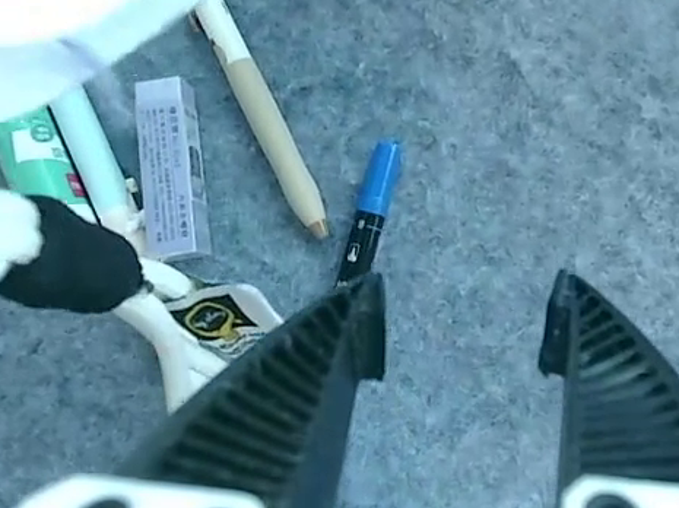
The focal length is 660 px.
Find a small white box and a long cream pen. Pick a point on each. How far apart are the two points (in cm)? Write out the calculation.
Small white box: pixel (165, 110), depth ~ 21.4 cm
Long cream pen: pixel (247, 82), depth ~ 22.3 cm
Offset across the image ~ 2.6 cm
Depth offset = 22.3 - 21.4 = 0.9 cm
Total distance = sqrt(offset across the image**2 + depth offset**2) = sqrt(2.6**2 + 0.9**2) = 2.8 cm
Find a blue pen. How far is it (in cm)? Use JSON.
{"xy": [380, 180], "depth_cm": 21.8}
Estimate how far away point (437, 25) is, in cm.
23.5
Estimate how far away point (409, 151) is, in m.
0.228
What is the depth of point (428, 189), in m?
0.226
